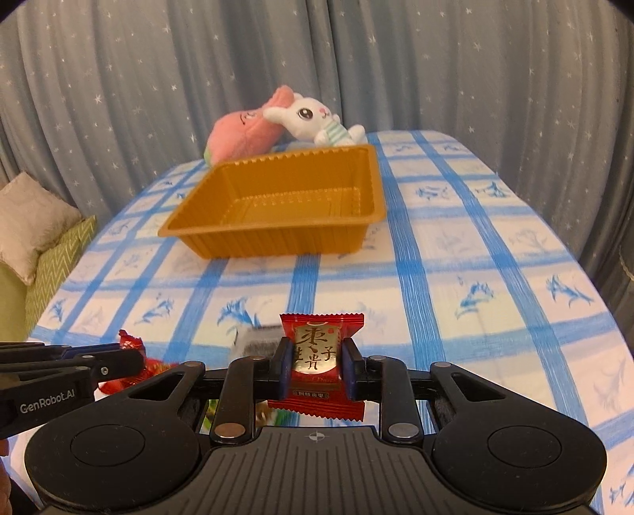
depth check: the red-and-gold packet at [316, 352] vs the spot at pixel [142, 73], which is farther
the spot at pixel [142, 73]
Say which is more distant from the camera: the spot at pixel [157, 126] or the spot at pixel [301, 60].
the spot at pixel [157, 126]
Depth to the spot at pixel [164, 58], please. Report lengths in inches.
23.5 in
The spot at pixel [426, 331] and the spot at pixel [440, 90]: which is further from the camera?
the spot at pixel [440, 90]
